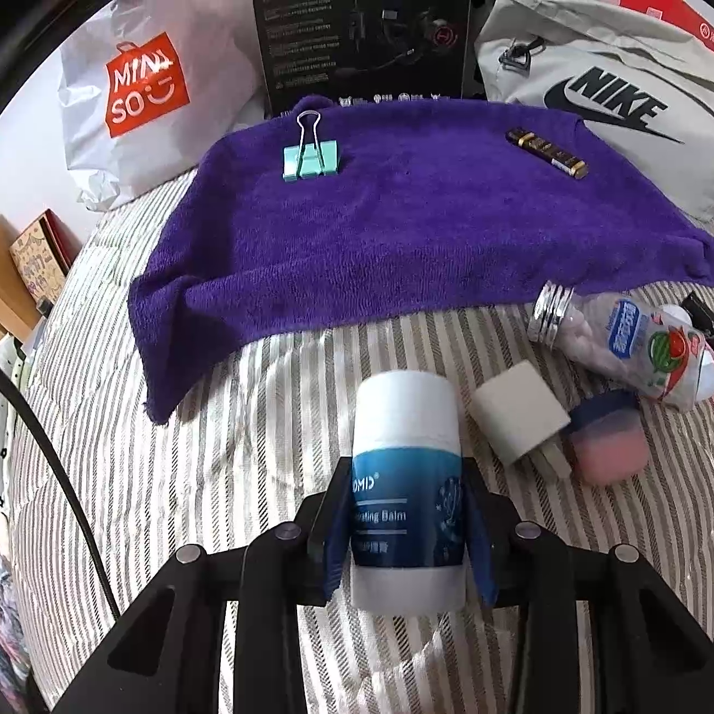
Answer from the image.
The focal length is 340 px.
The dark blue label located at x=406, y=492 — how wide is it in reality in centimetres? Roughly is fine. 3
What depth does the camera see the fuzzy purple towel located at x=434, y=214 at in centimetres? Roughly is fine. 19
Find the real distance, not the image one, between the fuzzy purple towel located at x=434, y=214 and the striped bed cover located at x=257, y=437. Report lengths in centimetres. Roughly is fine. 16
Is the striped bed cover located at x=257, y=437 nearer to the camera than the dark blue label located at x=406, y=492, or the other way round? dark blue label
